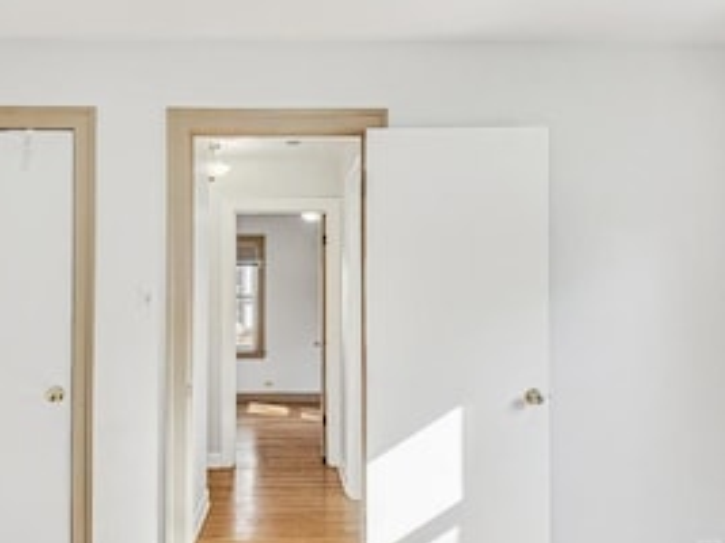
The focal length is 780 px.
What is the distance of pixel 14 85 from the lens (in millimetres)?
3208

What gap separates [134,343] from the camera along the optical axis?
3187mm

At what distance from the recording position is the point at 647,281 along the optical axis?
339 cm

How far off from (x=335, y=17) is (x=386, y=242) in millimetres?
903

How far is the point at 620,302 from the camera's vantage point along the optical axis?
3.38 meters

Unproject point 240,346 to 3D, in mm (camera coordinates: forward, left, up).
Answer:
(9866, 1585, -974)

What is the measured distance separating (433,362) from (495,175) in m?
0.81

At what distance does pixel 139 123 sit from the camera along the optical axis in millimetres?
3249

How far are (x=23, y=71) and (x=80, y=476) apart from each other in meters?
1.69

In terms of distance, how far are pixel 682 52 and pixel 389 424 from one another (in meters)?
2.01

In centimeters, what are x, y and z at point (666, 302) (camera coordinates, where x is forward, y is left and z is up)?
(339, -128, -14)

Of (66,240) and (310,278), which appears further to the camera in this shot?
(310,278)

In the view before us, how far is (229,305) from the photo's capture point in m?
6.11

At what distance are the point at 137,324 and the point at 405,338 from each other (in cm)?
112

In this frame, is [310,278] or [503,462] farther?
[310,278]

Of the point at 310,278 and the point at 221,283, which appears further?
the point at 310,278

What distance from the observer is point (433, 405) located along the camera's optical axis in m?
3.24

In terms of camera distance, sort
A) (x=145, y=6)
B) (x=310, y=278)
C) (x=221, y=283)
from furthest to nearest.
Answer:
(x=310, y=278) > (x=221, y=283) > (x=145, y=6)

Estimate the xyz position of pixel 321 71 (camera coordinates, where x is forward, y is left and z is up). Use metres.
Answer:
(3.33, 0.18, 0.83)

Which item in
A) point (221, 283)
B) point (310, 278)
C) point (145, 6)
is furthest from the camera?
point (310, 278)

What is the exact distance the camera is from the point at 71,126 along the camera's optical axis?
3212 millimetres

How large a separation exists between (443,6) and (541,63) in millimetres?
659

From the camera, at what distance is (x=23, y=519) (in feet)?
10.2
